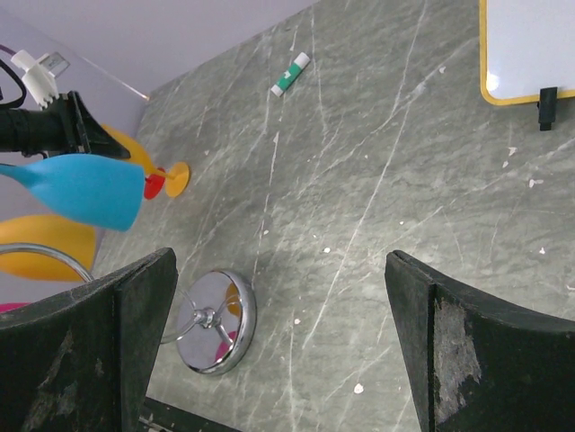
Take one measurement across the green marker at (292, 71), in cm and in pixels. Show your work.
True size ≈ 8.3 cm
Opposite edges: (274, 94), (306, 55)
Apparent size = √((306 − 274)² + (94 − 55)²) = 50 px
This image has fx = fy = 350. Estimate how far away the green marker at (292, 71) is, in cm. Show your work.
Distance from the camera = focal length × true size ÷ apparent size = 350 × 8.3 ÷ 50 = 58.1 cm
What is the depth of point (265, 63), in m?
0.68
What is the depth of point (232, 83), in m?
0.73
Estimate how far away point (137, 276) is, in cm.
11.2
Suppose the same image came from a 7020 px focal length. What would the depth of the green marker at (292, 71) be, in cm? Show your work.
Distance from the camera = focal length × true size ÷ apparent size = 7020 × 8.3 ÷ 50 = 1165.3 cm
